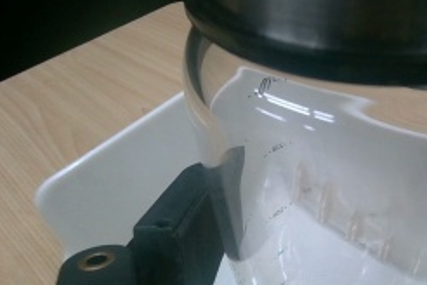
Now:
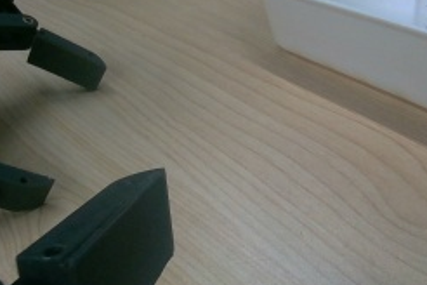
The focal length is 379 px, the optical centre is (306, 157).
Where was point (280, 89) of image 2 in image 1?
out of view
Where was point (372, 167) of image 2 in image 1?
out of view
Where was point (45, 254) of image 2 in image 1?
on the gripper
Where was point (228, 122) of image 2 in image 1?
out of view
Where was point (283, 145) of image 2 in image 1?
out of view
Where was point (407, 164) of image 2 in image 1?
out of view
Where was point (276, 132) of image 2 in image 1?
out of view
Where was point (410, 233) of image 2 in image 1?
out of view
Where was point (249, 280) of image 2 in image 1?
out of view
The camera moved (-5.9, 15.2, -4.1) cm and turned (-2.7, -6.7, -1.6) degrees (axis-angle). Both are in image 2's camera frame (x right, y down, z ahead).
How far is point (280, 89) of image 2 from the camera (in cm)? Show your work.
Match in image 1: out of view, so can't triangulate
Depth ≈ 22.9 cm
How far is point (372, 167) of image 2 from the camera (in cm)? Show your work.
Match in image 1: out of view, so can't triangulate
Depth ≈ 18.1 cm
